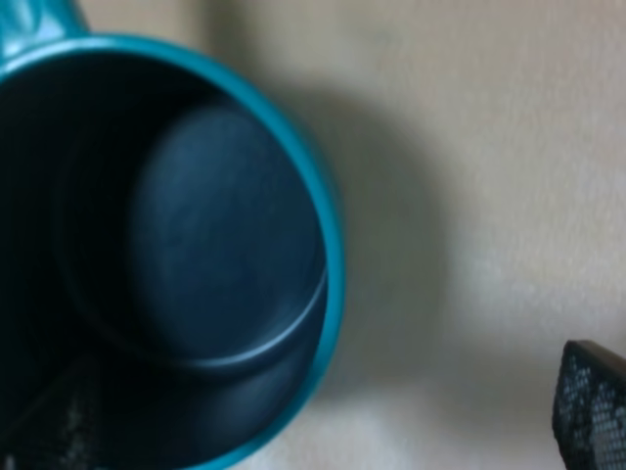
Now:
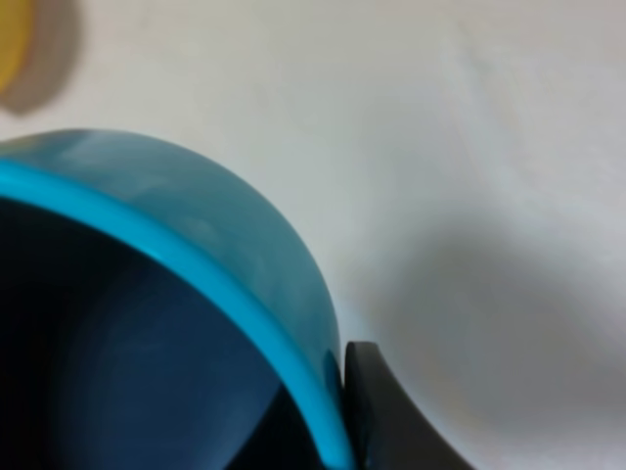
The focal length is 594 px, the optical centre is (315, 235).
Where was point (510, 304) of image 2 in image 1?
[455, 382]
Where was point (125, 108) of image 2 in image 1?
out of view
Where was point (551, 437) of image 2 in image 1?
out of view
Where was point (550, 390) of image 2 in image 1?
out of view
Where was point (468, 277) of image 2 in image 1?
[388, 347]
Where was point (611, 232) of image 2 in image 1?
[602, 266]
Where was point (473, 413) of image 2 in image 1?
out of view
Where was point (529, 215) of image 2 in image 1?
[471, 250]
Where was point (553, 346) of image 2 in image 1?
[526, 439]
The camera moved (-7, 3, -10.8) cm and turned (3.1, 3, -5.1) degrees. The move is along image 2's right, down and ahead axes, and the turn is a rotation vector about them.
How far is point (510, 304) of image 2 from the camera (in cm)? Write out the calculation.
In image 1: (455, 382)
Lens distortion: small
Corrected for the turn = (455, 382) rotated by (-3.1, -3, 5.1) degrees = (409, 425)
Disparity in y = 425 - 304 = 121 px
Pixels from centre = 425 - 235 = 190 px
Depth = (focal length × move down - pixels from centre × move ahead) / disparity = (594 × 3 - 190 × (-10.8)) / 121 = (1782 - (-2052)) / 121 = 3834 / 121 = 31.7 cm
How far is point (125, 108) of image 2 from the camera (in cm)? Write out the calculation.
In image 1: out of view, so can't triangulate
Depth ≈ 31.5 cm
